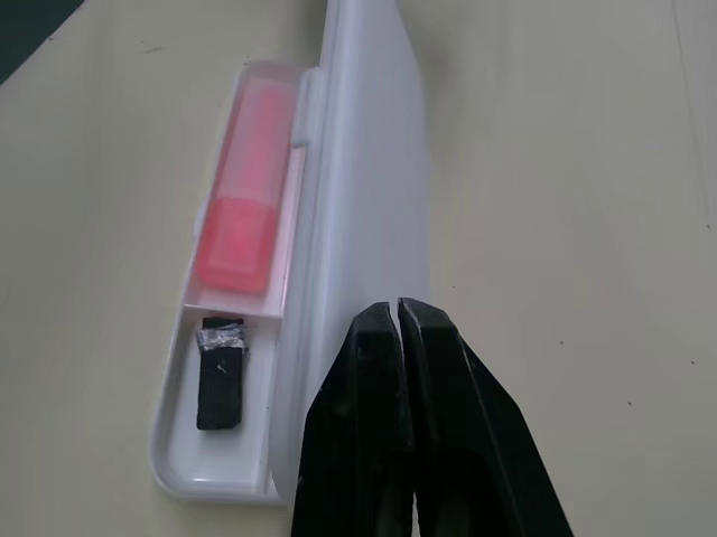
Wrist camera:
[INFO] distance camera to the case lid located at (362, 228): 114 millimetres.
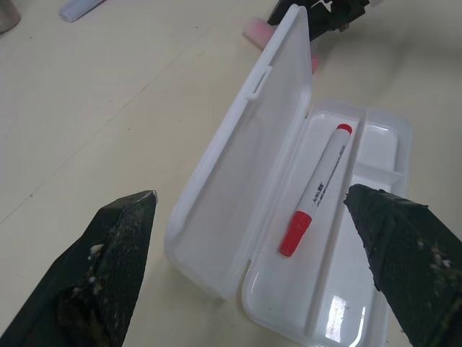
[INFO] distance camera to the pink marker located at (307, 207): 211 millimetres.
